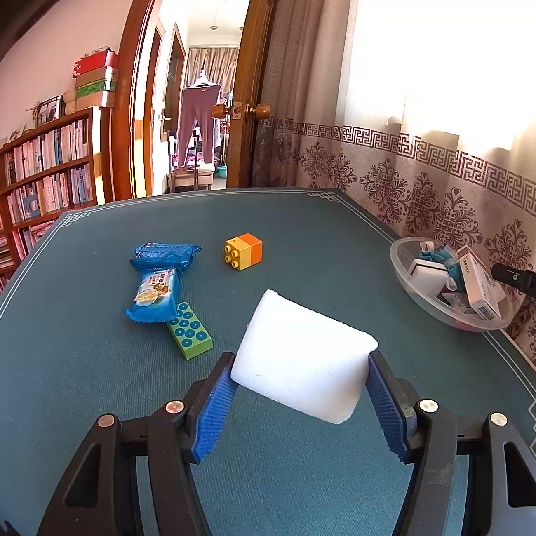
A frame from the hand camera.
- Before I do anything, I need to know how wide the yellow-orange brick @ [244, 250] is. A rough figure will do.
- Roughly 5 centimeters.
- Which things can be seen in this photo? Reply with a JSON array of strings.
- ["white block", "gripper", "yellow and orange toy brick", "green toy brick", "blue snack packets", "clear plastic bowl with small boxes", "table", "curtains", "bookshelf", "open door", "hanging pants"]
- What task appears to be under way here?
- The gripper is picking up or moving a white block over the table.
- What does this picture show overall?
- A gripper holds a white block above a dark green table with toy bricks, blue packets and a bowl of small items, in a room with a bookshelf and curtains.
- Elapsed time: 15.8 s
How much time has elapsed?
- 15.8 seconds
